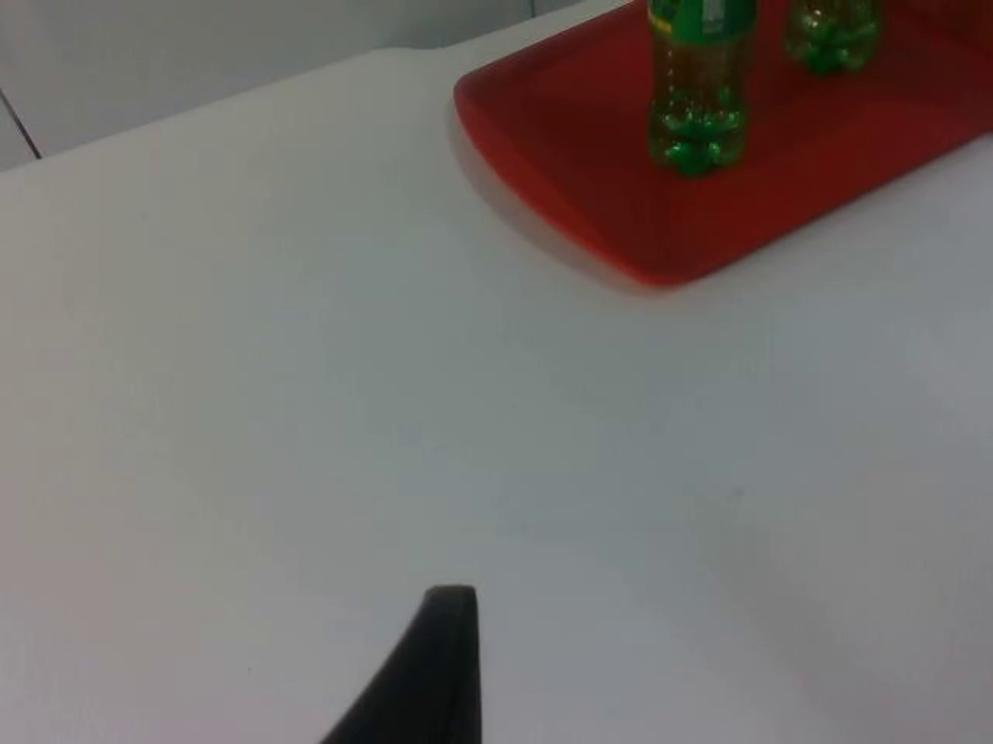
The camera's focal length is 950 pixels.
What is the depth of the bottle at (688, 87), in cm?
55.5
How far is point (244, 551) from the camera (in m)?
0.467
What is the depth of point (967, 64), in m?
0.649
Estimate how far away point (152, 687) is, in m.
0.427
